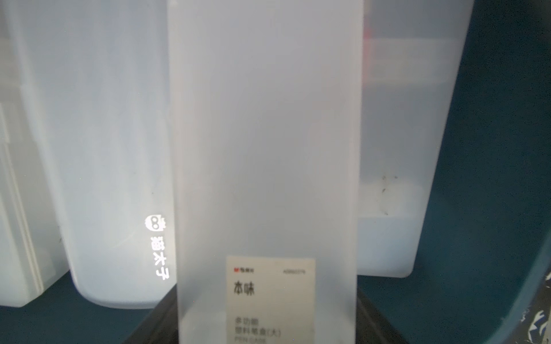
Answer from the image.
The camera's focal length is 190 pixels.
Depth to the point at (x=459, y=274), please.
about 11.4 centimeters
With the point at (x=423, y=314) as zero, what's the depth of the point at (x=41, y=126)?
about -2.7 centimeters
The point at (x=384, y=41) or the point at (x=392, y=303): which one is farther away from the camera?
the point at (x=392, y=303)
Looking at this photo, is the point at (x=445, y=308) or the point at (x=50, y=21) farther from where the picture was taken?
the point at (x=445, y=308)
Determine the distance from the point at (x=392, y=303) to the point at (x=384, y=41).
about 15.2 centimeters
